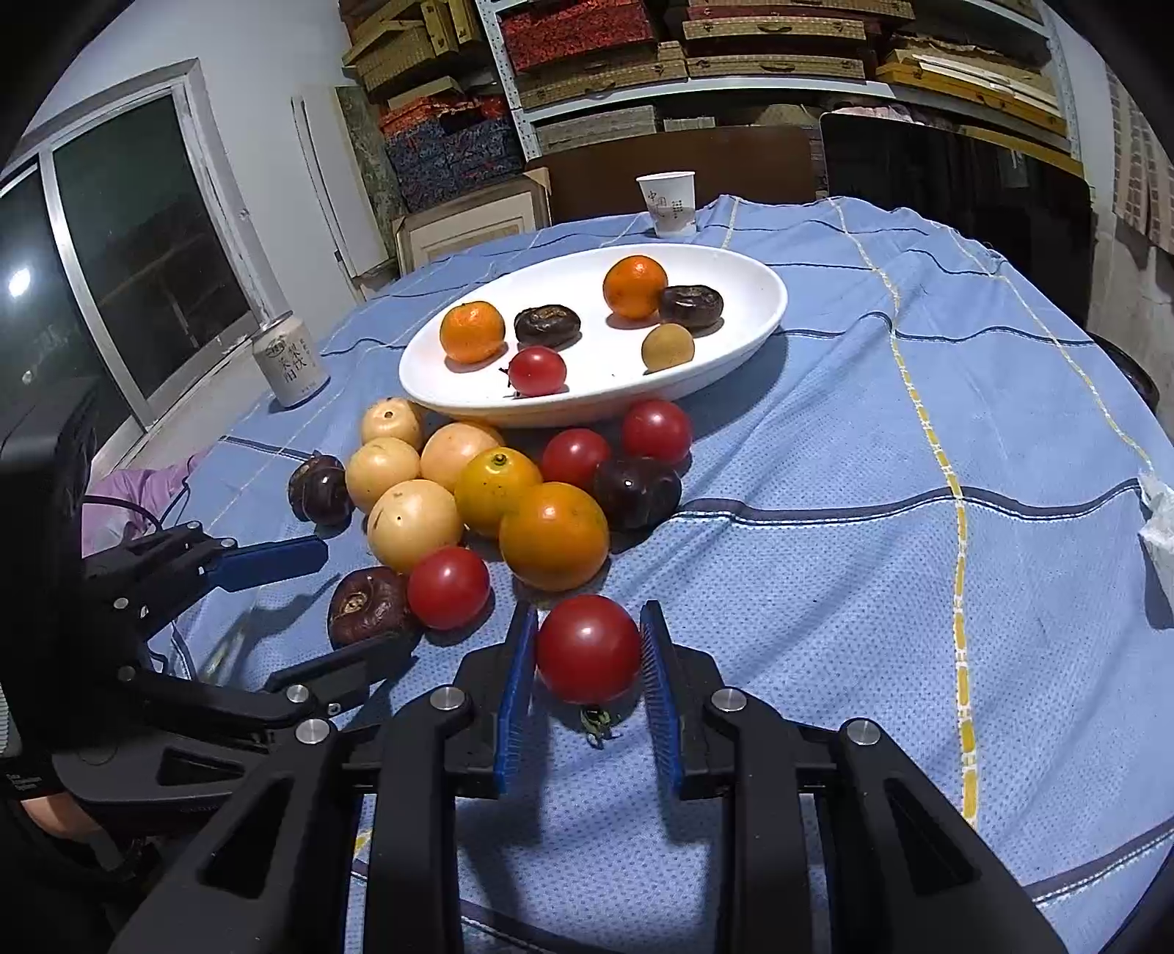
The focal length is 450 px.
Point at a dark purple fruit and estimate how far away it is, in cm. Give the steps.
Pixel: (637, 492)
Edge pixels: (637, 458), (637, 530)
Apparent size = 530 − 458 = 72 px
Actual size ≈ 2.7 cm
Distance from the camera = focal length × actual size / apparent size = 450 × 2.7 / 72 = 16.9 cm
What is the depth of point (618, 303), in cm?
28.2
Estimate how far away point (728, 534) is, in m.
0.162
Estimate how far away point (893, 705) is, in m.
0.098
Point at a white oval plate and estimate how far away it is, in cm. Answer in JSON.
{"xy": [605, 369], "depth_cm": 25.6}
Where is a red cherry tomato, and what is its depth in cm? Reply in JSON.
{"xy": [450, 581], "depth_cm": 14.8}
